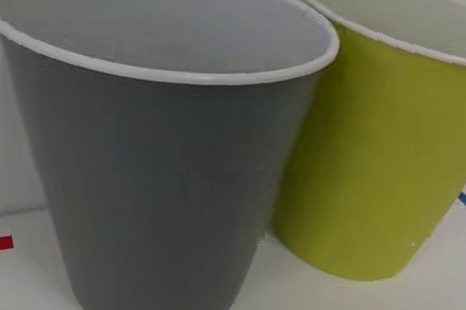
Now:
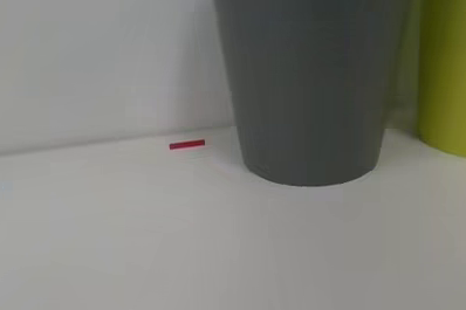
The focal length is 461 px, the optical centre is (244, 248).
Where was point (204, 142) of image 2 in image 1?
[11, 242]
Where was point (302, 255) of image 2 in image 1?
out of view
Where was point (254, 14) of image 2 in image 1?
[92, 165]
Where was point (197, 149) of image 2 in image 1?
[3, 253]
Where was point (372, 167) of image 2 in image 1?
[236, 297]
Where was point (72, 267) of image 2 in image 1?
out of view
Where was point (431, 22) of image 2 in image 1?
[304, 132]
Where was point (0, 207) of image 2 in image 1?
out of view
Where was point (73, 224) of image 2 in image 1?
out of view
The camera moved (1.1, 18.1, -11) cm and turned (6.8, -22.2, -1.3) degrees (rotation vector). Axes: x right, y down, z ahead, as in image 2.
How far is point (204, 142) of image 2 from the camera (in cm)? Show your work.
Same point in image 1: (11, 242)
Lens distortion: small
With the camera's turn undone = (11, 242) rotated by (-6.8, 22.2, 1.3) degrees = (206, 292)
Parallax in y = 292 − 142 = 150 px
Pixels from centre = 292 − 248 = 44 px
Depth = (focal length × move down − pixels from centre × move ahead) ÷ parallax = (461 × 18.1 − 44 × (-11)) ÷ 150 = (8344.1 − (-484)) ÷ 150 = 8828.1 ÷ 150 = 58.9 cm
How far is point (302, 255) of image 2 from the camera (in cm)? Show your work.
Same point in image 1: out of view, so can't triangulate
Depth ≈ 38.1 cm
